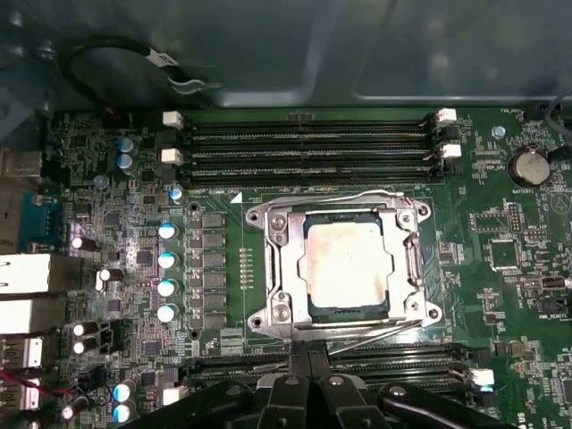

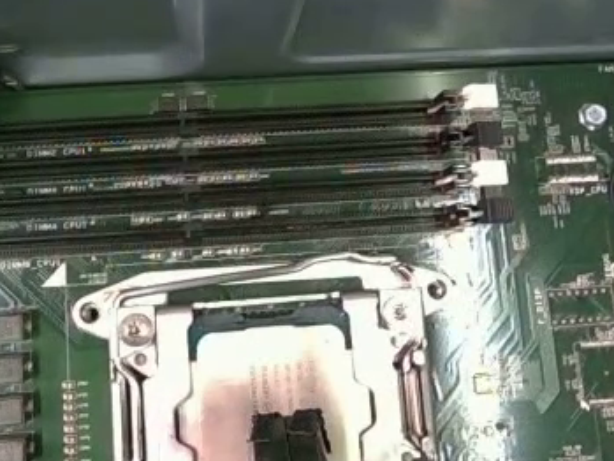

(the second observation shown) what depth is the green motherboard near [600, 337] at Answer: The green motherboard near [600, 337] sits about 20.5 cm away.
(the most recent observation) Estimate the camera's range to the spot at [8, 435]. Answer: Approximately 17.9 cm.
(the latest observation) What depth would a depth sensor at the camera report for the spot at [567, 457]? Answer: Maybe 20.1 cm.
